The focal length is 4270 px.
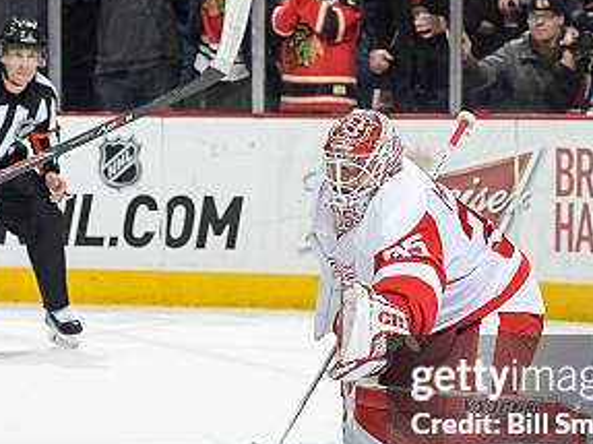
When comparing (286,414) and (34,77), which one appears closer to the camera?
(286,414)

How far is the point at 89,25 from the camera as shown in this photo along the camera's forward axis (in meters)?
17.2

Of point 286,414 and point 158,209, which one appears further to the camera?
point 158,209

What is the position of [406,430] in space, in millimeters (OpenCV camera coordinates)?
(235, 447, 9154)

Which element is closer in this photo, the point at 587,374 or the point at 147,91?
the point at 587,374

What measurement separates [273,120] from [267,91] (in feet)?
1.15

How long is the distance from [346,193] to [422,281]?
477mm

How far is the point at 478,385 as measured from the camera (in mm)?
9000

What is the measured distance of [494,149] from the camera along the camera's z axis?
15.7m

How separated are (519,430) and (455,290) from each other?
37 cm

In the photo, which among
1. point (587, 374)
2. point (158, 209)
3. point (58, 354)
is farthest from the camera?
point (158, 209)

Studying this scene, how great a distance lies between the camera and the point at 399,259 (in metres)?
8.67

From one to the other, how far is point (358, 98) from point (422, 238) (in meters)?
7.95

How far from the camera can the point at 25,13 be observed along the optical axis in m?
17.3

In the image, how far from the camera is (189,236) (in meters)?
16.7

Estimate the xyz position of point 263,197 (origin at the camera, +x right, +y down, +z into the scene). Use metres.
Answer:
(-0.13, -0.10, 16.53)

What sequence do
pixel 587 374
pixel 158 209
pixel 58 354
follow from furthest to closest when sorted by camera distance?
pixel 158 209, pixel 58 354, pixel 587 374

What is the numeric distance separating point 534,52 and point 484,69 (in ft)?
0.69

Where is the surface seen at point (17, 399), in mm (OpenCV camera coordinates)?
(-780, 497, 11953)

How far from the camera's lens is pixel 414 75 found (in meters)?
16.6

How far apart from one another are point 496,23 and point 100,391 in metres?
4.46

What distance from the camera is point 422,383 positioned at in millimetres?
9023

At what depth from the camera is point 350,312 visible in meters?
8.80
